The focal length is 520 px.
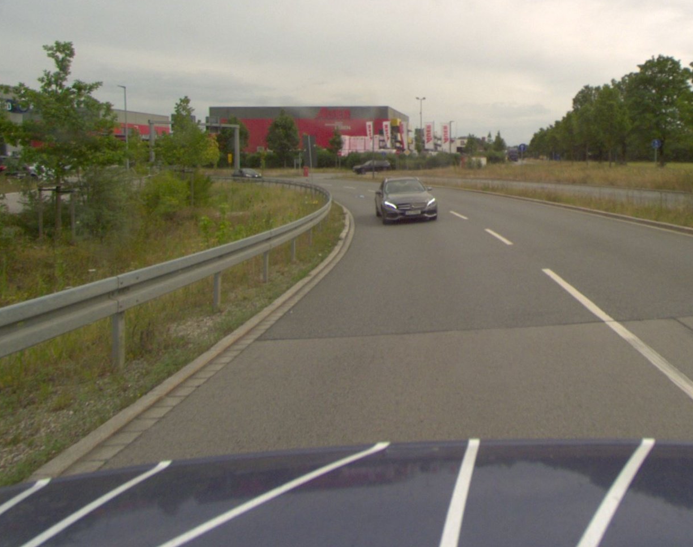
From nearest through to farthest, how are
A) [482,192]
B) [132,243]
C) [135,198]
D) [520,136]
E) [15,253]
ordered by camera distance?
[15,253], [132,243], [135,198], [482,192], [520,136]

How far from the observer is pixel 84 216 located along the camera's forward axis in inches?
727

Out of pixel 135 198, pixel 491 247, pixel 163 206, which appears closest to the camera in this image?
pixel 491 247

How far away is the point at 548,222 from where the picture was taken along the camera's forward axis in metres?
14.2

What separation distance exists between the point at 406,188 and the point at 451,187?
1328 cm

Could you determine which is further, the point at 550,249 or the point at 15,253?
the point at 15,253

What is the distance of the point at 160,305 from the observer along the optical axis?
5.70 metres

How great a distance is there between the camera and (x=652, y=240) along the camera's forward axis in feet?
31.7

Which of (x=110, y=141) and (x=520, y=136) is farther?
(x=520, y=136)

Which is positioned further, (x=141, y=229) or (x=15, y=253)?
(x=141, y=229)

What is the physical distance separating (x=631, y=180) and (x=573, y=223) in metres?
14.1

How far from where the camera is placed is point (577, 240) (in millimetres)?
10666

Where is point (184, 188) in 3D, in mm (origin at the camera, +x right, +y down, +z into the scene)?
(-6622, -3886, 24782)

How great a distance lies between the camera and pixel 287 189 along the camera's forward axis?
34461mm

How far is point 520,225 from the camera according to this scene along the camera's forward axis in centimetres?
1404

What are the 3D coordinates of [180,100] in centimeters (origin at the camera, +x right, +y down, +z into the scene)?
(-739, -824, 2596)

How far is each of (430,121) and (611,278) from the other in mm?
70259

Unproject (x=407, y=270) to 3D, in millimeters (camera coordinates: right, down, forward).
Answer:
(1236, -69, 9653)

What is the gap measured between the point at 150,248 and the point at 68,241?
11.7ft

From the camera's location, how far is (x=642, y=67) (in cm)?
4301

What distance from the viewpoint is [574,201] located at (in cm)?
1792

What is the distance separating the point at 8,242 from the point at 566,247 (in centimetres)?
1349

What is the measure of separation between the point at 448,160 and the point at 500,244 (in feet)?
209
